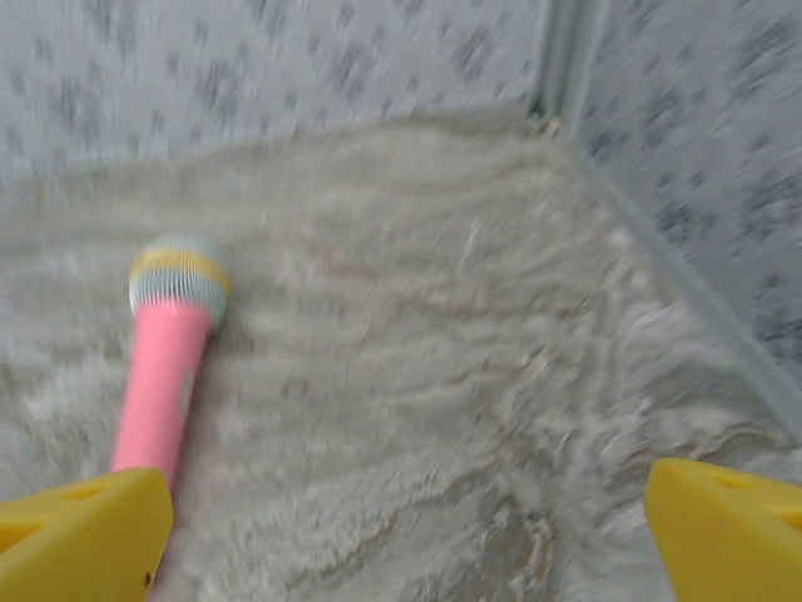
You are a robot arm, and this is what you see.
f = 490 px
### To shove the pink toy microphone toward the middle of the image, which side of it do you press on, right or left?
left

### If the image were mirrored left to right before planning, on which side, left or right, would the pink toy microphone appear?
right

